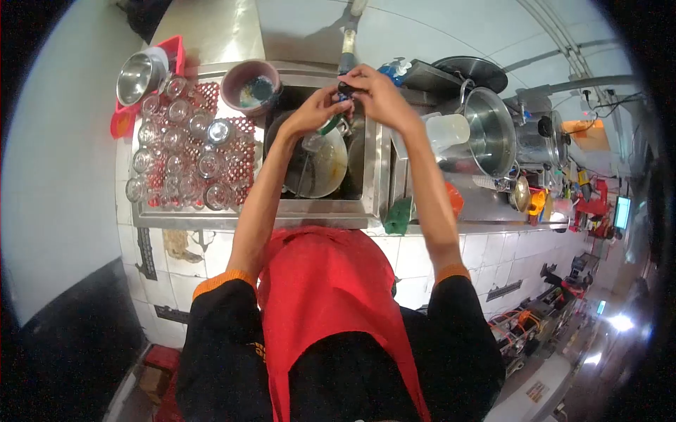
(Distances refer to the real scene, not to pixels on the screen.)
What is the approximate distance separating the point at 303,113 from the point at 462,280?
42.6 cm

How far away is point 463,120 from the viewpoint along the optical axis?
0.472 metres

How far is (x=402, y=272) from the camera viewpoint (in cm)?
181.6

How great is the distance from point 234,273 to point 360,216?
526mm

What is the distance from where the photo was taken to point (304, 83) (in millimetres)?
670

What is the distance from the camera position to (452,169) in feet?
2.529

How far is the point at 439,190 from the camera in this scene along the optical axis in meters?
0.351

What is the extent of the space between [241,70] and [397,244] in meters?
1.645

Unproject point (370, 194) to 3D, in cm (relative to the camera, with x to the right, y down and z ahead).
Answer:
(13.0, -6.4, 77.0)

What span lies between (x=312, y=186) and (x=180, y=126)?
2.009 feet

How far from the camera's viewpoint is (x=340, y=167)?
3.086ft

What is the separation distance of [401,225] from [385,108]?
0.485 meters

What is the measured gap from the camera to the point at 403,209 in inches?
28.25

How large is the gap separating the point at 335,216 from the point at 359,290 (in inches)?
16.05

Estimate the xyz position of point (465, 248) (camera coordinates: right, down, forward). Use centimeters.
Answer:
(141.2, 38.5, 199.7)

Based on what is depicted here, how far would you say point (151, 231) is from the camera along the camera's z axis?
52.00 inches

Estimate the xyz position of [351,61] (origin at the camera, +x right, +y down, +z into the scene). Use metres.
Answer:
(0.038, -0.321, 0.382)

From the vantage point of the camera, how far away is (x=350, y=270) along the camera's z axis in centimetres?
40.8
